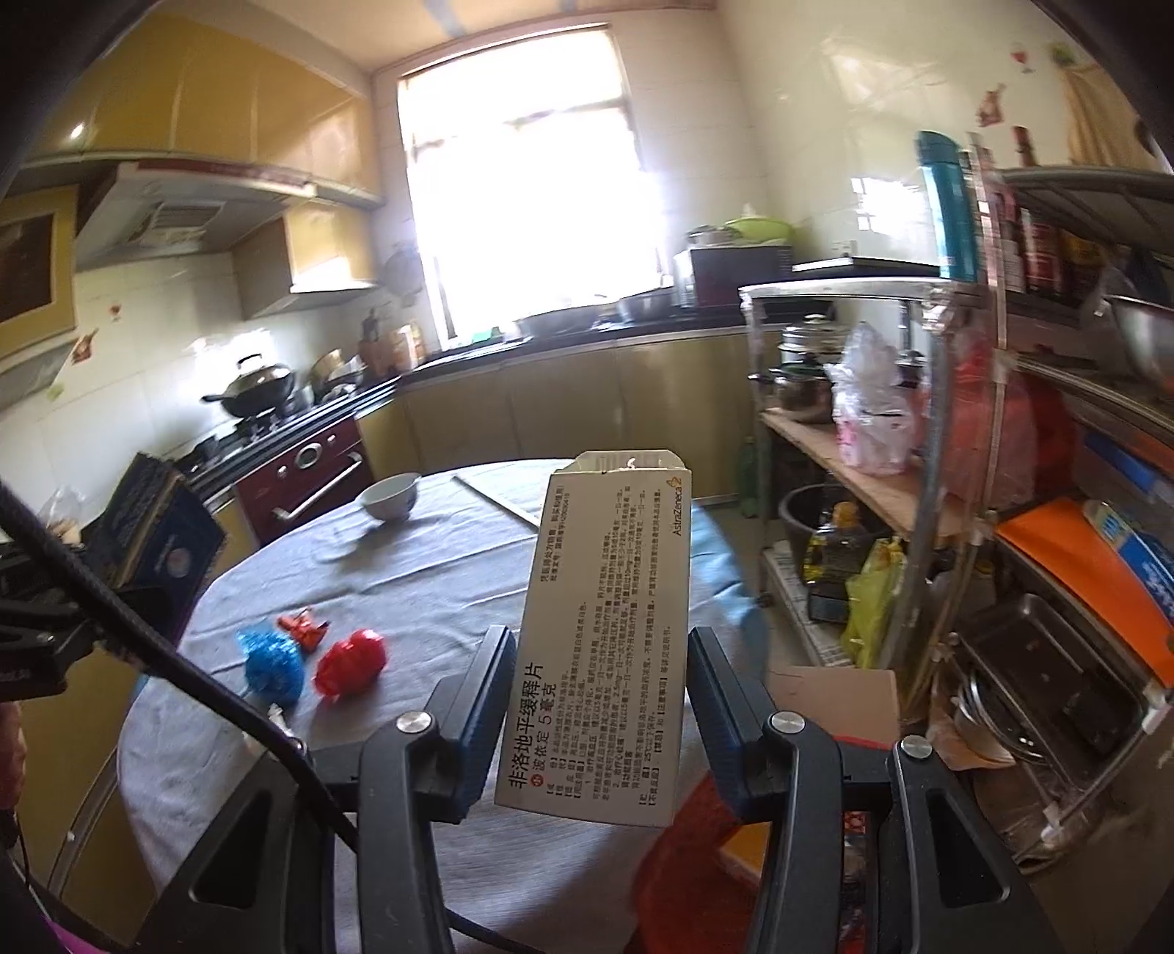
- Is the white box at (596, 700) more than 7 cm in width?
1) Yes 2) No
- 2) No
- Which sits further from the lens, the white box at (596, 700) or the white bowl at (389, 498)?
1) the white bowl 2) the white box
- 1) the white bowl
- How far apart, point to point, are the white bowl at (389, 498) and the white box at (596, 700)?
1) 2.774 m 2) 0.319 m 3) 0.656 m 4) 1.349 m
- 3) 0.656 m
